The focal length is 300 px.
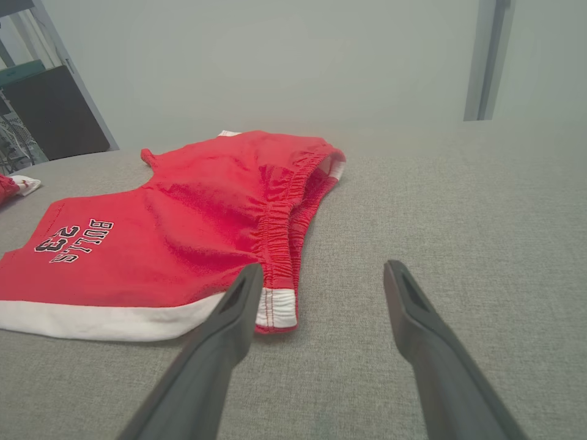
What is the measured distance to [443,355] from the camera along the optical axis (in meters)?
0.068

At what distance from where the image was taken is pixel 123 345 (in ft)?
0.659

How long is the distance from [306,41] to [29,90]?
1.015m

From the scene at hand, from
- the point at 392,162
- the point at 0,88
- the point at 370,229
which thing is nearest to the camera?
the point at 370,229

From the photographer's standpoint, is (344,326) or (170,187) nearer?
(344,326)

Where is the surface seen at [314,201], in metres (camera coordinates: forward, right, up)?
(0.273, 0.019, 0.017)

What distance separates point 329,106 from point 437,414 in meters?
0.706

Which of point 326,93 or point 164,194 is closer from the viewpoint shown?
point 164,194

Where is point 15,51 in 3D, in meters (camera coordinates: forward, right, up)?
(1.210, -1.088, 0.663)

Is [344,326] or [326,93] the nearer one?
[344,326]

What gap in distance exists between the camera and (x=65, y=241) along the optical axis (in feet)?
0.943

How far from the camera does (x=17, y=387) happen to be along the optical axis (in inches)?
7.75

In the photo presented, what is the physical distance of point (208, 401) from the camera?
0.214ft

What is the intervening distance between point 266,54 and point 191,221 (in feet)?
1.761

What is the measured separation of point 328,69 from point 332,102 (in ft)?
0.231

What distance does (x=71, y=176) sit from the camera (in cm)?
46.9

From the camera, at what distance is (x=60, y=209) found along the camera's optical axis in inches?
13.20

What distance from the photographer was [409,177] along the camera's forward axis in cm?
29.4

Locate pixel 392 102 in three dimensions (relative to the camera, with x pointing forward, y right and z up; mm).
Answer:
(661, 223, 264)

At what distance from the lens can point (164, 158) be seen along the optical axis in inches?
16.56

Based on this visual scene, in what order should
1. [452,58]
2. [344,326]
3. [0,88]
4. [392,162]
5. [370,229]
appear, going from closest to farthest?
[344,326] < [370,229] < [392,162] < [452,58] < [0,88]

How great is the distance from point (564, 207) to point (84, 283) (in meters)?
0.381

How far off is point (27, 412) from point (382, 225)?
0.262m
